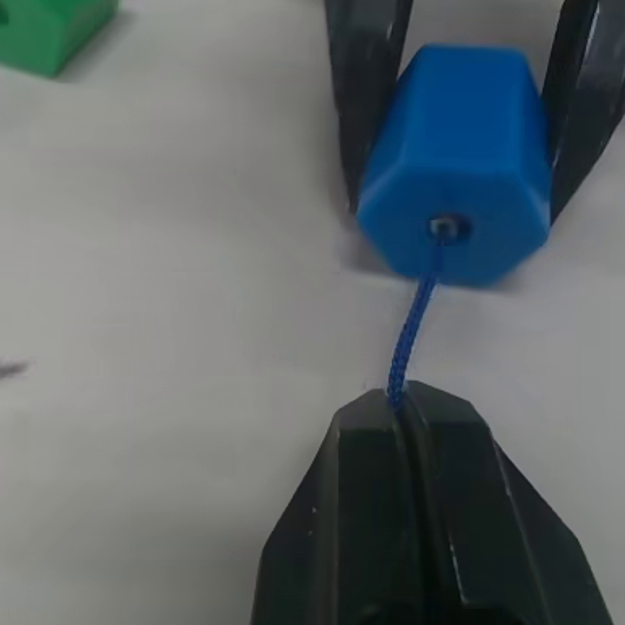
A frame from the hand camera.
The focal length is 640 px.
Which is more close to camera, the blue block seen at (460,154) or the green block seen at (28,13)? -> The blue block
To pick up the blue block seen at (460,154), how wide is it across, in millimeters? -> 30 millimeters
